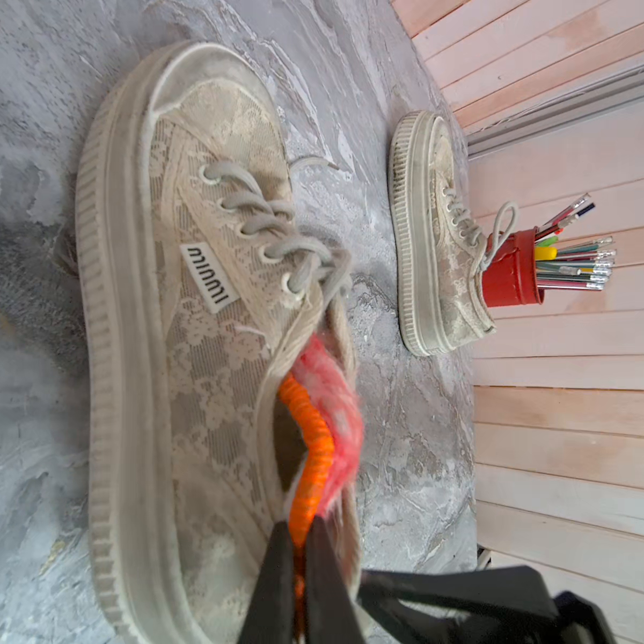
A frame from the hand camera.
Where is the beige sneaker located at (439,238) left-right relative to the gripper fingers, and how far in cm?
14.3cm right
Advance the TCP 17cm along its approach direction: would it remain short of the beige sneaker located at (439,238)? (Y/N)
Y
